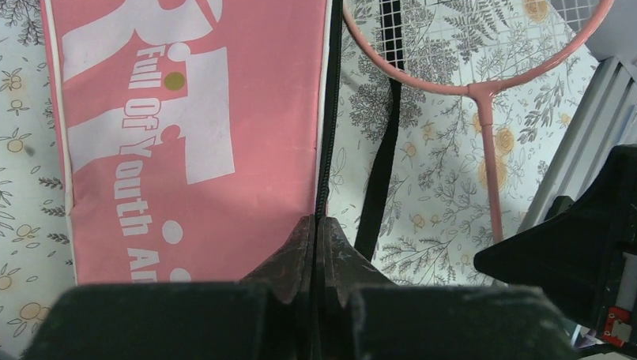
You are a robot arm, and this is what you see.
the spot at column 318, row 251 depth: 10 centimetres
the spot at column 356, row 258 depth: 9 centimetres
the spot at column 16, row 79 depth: 23 centimetres
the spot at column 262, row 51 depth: 16 centimetres
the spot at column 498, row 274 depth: 23 centimetres
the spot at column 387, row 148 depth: 32 centimetres
